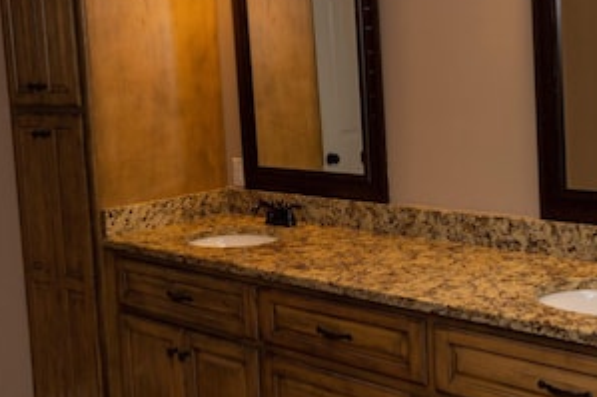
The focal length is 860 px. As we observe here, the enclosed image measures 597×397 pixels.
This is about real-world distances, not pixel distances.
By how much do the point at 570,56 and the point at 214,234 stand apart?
1512 millimetres

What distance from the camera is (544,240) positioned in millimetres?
2528

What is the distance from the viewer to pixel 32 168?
3.54 meters

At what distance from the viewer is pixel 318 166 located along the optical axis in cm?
323

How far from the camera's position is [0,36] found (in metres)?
3.71

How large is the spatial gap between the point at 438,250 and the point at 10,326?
2.03 metres

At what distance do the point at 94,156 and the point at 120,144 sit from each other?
11cm

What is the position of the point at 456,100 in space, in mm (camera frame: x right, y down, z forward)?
(507, -314, 2728)

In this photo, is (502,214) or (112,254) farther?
(112,254)

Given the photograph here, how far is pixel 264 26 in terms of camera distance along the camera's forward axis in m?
3.32

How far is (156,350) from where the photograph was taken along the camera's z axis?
125 inches

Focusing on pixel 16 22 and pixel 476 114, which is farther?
pixel 16 22

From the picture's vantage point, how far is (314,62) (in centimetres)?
316

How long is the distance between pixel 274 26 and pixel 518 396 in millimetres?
1783

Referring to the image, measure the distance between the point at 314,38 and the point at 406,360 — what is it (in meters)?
1.34

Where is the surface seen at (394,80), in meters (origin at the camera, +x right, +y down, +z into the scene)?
(0.33, -0.40, 2.92)

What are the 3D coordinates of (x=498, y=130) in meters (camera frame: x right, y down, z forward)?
(0.62, -0.21, 2.62)

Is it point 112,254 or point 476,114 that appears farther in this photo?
point 112,254

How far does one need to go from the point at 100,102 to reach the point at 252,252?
0.81 meters

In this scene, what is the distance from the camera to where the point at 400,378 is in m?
2.32

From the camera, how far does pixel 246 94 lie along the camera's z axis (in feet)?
11.3
